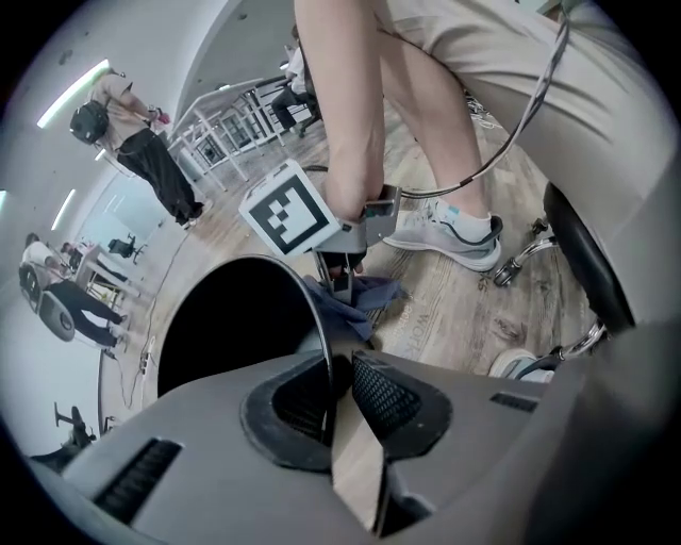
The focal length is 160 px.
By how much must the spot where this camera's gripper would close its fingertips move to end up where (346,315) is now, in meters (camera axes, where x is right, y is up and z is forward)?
(0.000, -0.010, 0.119)

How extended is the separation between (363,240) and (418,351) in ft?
0.808

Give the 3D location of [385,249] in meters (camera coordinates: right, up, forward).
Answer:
(0.115, 0.059, 0.404)

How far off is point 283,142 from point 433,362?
242.5cm

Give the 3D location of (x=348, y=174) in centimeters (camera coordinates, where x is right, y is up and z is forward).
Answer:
(0.7, 9.8, 14.5)

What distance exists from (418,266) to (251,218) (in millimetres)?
345

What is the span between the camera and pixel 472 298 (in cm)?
27.9

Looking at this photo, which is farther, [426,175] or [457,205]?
[426,175]

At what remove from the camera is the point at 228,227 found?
791 mm

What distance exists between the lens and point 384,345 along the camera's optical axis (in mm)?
295

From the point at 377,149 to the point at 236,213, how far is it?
99.8 cm

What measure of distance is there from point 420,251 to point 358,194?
0.281 m

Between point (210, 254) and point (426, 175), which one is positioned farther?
point (210, 254)

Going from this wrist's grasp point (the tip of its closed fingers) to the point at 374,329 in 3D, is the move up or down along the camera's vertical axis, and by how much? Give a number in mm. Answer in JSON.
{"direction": "down", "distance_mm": 64}

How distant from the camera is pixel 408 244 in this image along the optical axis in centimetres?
37.6

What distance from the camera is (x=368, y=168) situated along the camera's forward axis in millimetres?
153

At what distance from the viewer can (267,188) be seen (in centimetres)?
11.9

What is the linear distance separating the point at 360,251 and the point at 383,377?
11.8 centimetres

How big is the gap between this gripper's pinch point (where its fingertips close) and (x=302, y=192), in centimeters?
12.8

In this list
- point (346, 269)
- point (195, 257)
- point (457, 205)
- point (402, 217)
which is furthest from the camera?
point (195, 257)

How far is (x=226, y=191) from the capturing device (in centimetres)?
126.3

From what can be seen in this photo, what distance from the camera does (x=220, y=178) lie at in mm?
1831

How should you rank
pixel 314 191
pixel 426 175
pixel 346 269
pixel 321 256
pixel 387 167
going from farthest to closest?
pixel 387 167
pixel 426 175
pixel 346 269
pixel 321 256
pixel 314 191

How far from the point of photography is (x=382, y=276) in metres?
0.370

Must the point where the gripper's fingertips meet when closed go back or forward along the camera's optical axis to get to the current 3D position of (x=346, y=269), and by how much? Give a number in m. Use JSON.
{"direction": "forward", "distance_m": 0.085}

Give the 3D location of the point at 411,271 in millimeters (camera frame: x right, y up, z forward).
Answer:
(161, 1, 353)

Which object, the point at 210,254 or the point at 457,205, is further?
the point at 210,254
